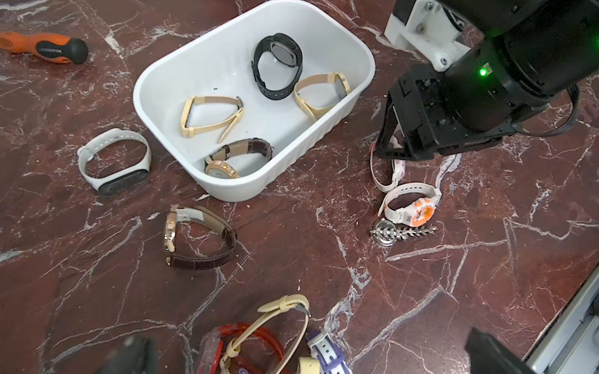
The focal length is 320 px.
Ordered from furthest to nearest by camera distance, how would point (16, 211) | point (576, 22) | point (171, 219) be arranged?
1. point (16, 211)
2. point (171, 219)
3. point (576, 22)

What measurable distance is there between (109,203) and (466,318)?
0.37 m

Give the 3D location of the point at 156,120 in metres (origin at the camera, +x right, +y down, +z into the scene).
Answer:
(-0.151, -0.067, 0.344)

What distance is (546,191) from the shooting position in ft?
1.28

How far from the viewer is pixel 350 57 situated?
0.39m

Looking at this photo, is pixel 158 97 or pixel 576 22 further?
pixel 158 97

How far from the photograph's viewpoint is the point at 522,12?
0.518 feet

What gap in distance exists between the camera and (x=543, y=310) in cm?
32.8

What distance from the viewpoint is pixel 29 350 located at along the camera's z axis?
0.27 meters

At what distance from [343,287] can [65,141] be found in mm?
327

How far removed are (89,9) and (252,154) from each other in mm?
313

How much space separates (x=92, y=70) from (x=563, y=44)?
18.28 inches

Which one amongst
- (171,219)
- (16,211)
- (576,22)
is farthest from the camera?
(16,211)

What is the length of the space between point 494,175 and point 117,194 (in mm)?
431

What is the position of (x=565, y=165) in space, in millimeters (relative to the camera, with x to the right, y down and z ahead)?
(350, -28, 411)

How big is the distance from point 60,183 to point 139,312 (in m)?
0.15

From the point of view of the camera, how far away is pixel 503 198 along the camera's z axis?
0.38 metres

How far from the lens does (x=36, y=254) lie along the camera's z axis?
0.999 ft

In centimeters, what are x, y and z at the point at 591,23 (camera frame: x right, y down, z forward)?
(14.8, -7.8, 15.3)

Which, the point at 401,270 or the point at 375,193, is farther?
the point at 375,193

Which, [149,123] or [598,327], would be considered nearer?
[149,123]

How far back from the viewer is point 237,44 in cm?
39.2

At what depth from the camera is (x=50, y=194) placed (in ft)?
1.08
